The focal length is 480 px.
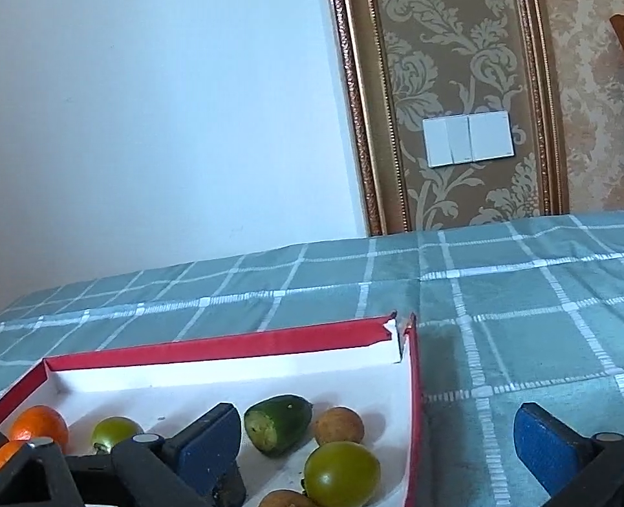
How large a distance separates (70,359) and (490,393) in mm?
335

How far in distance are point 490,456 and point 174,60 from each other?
86.7cm

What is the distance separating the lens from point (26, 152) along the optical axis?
0.865 m

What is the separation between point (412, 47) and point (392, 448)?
74.0 cm

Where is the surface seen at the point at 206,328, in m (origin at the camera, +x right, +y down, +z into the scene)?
(-0.105, 0.072, 0.467)

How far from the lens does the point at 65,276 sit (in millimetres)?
932

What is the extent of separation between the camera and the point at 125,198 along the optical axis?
0.907 m

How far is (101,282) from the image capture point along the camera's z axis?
2.375 feet

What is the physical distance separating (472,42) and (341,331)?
0.705m

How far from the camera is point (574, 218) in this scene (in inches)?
21.92

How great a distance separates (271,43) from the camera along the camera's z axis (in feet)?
2.814

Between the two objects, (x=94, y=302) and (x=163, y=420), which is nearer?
(x=163, y=420)

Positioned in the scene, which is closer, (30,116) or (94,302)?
(94,302)

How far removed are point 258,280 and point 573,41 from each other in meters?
0.843

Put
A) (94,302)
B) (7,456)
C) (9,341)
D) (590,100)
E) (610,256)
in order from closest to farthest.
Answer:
(7,456) < (610,256) < (9,341) < (94,302) < (590,100)

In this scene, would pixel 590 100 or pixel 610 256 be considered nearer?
pixel 610 256

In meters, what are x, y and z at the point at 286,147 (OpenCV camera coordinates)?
(-0.052, -0.202, 0.908)

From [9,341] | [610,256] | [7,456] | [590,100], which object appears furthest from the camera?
[590,100]

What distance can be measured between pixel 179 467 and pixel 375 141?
77.8cm

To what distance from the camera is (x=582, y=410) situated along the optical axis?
23.0 cm

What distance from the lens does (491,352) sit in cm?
31.5

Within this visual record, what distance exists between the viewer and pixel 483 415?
0.252 metres

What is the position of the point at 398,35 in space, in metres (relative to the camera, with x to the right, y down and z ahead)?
(0.141, -0.388, 0.787)
